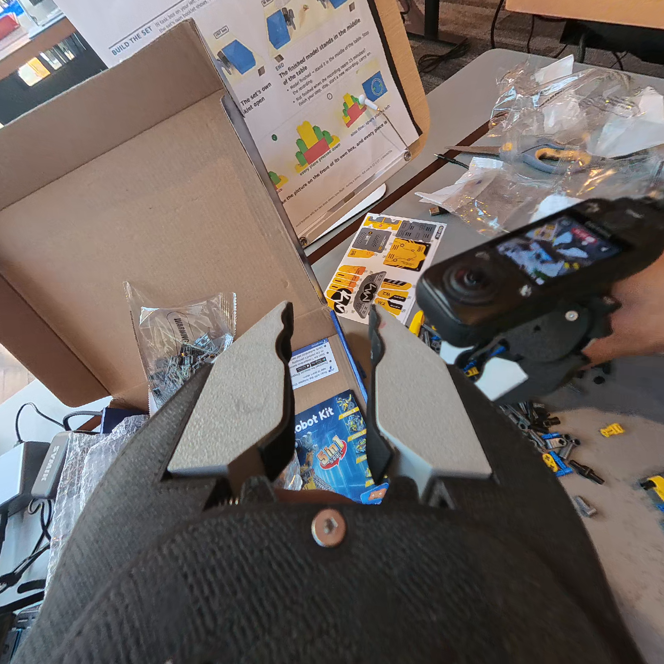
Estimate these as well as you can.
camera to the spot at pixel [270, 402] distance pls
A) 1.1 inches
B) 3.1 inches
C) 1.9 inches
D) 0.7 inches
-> B)
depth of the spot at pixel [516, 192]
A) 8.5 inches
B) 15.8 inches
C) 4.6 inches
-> B)
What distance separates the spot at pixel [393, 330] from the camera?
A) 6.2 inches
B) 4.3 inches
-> B)
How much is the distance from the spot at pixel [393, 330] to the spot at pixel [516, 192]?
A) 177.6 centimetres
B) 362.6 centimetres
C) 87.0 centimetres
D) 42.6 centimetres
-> D)
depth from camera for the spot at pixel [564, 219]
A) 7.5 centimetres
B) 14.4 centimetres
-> B)
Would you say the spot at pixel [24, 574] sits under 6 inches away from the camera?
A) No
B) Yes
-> A)
